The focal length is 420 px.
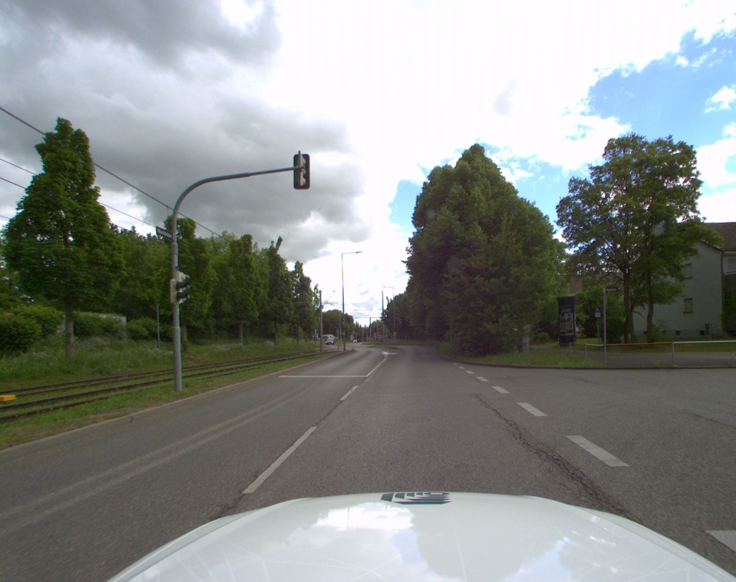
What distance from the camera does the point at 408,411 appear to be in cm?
823

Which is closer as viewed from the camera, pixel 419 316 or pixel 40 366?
pixel 40 366

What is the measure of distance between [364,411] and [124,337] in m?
28.6

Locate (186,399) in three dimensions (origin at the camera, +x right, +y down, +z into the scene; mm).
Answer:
(-4261, 2591, 10244)

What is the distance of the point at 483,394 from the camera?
1024 centimetres

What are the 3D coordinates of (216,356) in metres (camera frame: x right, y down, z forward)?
(-11.38, 5.03, 32.83)

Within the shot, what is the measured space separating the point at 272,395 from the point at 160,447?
533 cm

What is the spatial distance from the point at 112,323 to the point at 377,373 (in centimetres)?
2394

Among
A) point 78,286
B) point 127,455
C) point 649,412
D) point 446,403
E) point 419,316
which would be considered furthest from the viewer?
point 419,316

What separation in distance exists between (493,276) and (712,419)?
2046cm

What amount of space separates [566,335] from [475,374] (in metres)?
21.7

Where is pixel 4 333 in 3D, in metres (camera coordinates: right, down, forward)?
(-17.74, 2.20, 22.48)

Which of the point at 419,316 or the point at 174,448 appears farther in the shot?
the point at 419,316

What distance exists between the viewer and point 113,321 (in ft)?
111

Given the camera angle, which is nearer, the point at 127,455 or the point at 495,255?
the point at 127,455

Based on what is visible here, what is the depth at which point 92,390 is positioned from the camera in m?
14.9

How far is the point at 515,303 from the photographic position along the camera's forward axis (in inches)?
927

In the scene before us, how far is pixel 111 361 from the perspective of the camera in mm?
22541

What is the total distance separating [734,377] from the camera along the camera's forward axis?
11.7m

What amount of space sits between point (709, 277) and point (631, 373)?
21.0m

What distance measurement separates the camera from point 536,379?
13270mm

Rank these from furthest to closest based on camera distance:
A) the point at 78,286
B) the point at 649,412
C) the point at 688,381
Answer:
the point at 78,286 → the point at 688,381 → the point at 649,412

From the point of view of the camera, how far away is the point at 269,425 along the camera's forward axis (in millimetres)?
7469
